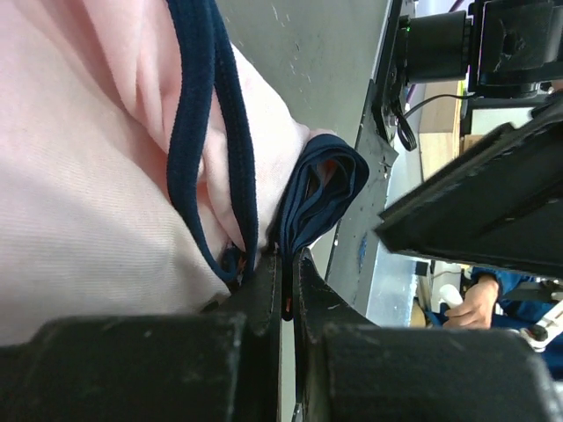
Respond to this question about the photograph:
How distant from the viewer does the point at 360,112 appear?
0.903 ft

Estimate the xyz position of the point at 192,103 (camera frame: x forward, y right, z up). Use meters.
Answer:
(0.075, -0.021, 0.024)

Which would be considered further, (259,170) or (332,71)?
(332,71)

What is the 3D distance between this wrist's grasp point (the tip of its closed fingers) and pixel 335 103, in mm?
121

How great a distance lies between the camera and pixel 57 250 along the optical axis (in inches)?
2.86

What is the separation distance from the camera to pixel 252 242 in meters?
0.109

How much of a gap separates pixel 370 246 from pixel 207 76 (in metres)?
0.275

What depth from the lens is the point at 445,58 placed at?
316mm

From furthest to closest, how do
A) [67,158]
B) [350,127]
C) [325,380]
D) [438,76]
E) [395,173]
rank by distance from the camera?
[395,173] → [438,76] → [350,127] → [67,158] → [325,380]

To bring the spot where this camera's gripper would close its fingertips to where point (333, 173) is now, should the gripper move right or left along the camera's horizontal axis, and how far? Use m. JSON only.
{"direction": "right", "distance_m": 0.019}

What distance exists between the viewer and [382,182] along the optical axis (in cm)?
34.0

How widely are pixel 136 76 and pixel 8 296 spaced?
0.169 feet

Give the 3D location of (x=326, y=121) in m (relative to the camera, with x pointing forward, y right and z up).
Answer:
(0.212, 0.025, 0.055)

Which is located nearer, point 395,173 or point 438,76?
point 438,76

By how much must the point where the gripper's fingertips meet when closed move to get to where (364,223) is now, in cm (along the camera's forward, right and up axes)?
(15.4, 6.8, 0.8)

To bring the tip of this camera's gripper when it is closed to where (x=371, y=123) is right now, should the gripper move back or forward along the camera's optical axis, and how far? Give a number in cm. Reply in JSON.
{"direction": "forward", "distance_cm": 15.2}

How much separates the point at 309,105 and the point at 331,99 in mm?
35

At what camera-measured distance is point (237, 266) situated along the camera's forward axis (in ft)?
0.371

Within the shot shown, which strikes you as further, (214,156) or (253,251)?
(253,251)

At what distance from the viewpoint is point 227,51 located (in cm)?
8.0

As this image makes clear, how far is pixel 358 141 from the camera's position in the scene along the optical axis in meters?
0.274

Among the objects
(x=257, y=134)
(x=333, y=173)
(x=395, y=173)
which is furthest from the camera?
(x=395, y=173)

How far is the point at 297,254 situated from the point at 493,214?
0.234 feet

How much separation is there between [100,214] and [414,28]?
0.344 meters

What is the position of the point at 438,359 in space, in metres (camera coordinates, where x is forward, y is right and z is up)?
(0.031, 0.014, -0.014)

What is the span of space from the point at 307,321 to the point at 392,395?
1.68 inches

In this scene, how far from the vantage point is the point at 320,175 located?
137 millimetres
